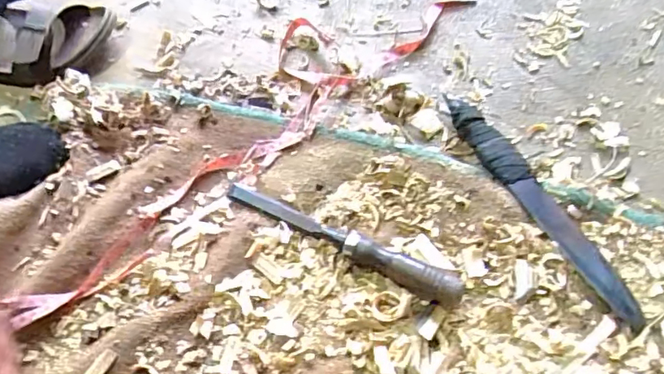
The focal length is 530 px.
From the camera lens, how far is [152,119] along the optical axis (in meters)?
0.567

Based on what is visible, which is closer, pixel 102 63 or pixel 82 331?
pixel 82 331

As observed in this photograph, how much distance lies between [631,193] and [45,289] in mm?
548

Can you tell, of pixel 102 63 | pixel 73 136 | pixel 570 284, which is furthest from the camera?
pixel 102 63

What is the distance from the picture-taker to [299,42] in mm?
618

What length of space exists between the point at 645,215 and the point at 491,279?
0.521 ft

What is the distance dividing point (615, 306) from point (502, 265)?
9.5cm

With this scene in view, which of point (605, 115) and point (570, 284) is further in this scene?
point (605, 115)

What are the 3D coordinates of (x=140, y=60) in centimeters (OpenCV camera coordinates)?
(-22.6, -14.9, 62.5)

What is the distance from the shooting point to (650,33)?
0.586m

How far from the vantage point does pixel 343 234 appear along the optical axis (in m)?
0.488

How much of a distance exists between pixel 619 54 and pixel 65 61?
0.613 m

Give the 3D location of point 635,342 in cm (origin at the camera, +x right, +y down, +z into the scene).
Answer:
(24.5, 12.5, 42.8)

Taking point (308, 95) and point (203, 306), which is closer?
point (203, 306)

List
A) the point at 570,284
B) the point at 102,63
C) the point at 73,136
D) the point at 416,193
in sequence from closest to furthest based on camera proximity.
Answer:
the point at 570,284, the point at 416,193, the point at 73,136, the point at 102,63

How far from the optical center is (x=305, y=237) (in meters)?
0.496

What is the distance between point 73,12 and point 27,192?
24.2 cm

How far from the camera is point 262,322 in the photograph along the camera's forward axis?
1.513ft

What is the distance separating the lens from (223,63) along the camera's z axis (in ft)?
2.010

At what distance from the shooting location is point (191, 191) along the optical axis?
0.532 m

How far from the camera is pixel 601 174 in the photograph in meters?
0.506

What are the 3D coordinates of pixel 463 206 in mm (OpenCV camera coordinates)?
(122, 18, 492)

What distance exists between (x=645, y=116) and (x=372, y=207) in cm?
29.4
